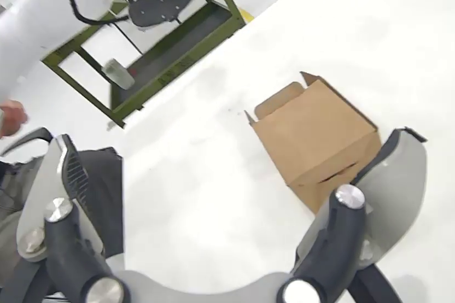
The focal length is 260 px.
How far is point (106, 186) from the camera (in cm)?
60.2
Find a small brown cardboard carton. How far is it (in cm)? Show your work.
Pixel: (317, 138)
Opposite edges: (276, 166), (348, 101)
Size in pixels = sqrt((348 - 276)^2 + (166 - 101)^2) = 97 px
Actual size ≈ 8.7 cm
Depth = focal length * actual size / size in pixels = 260 * 8.7 / 97 = 23.3 cm
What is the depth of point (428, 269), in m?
0.18
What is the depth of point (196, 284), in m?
0.29
